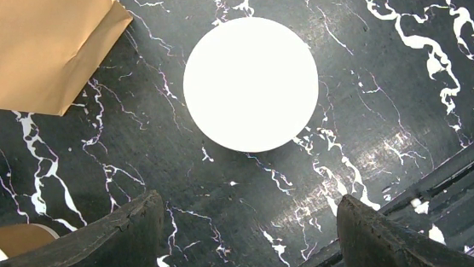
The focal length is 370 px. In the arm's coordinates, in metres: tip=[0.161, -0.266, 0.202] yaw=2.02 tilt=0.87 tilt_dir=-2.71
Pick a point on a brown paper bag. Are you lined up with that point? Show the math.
Brown paper bag: pixel (13, 22)
Going straight down, the gripper lands at: (246, 176)
Offset right in the image ≈ -0.138 m
Offset up in the image ≈ 0.096 m
Image right, in the arm's axes = (cos(yaw), sin(yaw)) = (cos(2.02), sin(2.02)) = (-0.434, 0.901)
Image up, in the arm's axes = (-sin(yaw), cos(yaw)) = (-0.901, -0.434)
Move = offset right × image right + offset up × image up = -0.138 × (-0.434, 0.901) + 0.096 × (-0.901, -0.434) = (-0.027, -0.166) m
New position = tip + move = (0.161, -0.266) + (-0.027, -0.166) = (0.134, -0.432) m
Distance to move = √((-0.027)² + (-0.166)²) = 0.168 m
Lined up (within 0.02 m)? 0.168 ≥ 0.02, so no
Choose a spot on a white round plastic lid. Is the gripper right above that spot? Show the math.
White round plastic lid: pixel (251, 75)
Going straight down, the gripper lands at: (246, 176)
Offset right in the image ≈ 0.002 m
Offset up in the image ≈ 0.071 m
Image right, in the arm's axes = (cos(yaw), sin(yaw)) = (cos(2.02), sin(2.02)) = (-0.434, 0.901)
Image up, in the arm's axes = (-sin(yaw), cos(yaw)) = (-0.901, -0.434)
Move = offset right × image right + offset up × image up = 0.002 × (-0.434, 0.901) + 0.071 × (-0.901, -0.434) = (-0.065, -0.029) m
New position = tip + move = (0.161, -0.266) + (-0.065, -0.029) = (0.096, -0.295) m
Distance to move = √((-0.065)² + (-0.029)²) = 0.071 m
Lined up (within 0.02 m)? 0.071 ≥ 0.02, so no
